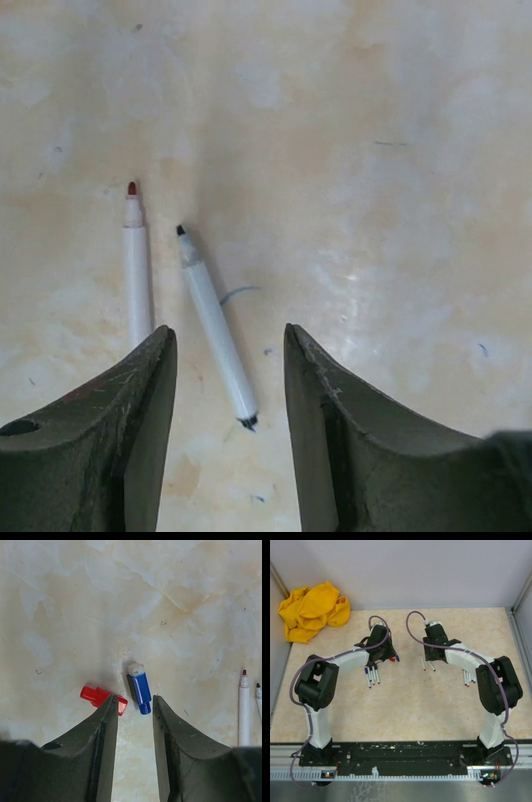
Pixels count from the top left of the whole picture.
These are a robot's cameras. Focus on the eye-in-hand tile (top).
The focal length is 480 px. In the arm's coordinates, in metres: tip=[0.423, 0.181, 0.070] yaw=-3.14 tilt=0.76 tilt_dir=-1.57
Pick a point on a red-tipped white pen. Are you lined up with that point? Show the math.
Red-tipped white pen: at (136, 273)
Spot straight below the gripper: (231, 306)
Gap right in the picture ~ -0.038 m
Gap up in the picture ~ 0.014 m
Picture right, in the arm's axes = (cos(yaw), sin(yaw)) = (cos(-3.14), sin(-3.14)) = (-1.000, -0.002)
Picture up, in the arm's axes = (-sin(yaw), cos(yaw)) = (0.002, -1.000)
Move = gap right * picture right + gap up * picture up = -0.038 * (-1.000, -0.002) + 0.014 * (0.002, -1.000) = (0.038, -0.014) m
Target = tip + move = (0.423, 0.181) + (0.038, -0.014) = (0.461, 0.167) m
Distance to move = sqrt(0.038**2 + (-0.014)**2) = 0.040 m
Lined up (within 0.02 m)? 0.040 >= 0.02, so no
